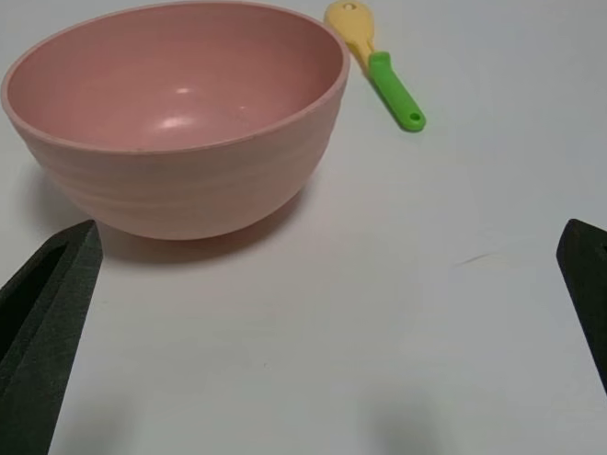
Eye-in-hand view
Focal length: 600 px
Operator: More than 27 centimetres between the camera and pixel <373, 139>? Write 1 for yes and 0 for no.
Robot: 1
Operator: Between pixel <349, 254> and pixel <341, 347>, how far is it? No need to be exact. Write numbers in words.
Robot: six centimetres
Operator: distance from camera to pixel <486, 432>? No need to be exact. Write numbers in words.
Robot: twenty-one centimetres
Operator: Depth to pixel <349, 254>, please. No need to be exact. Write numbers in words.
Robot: twenty-eight centimetres
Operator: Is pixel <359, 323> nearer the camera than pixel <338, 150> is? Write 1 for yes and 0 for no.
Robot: 1
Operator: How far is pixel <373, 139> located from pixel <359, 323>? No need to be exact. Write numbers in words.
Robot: fifteen centimetres
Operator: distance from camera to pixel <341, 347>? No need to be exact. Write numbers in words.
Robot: twenty-four centimetres
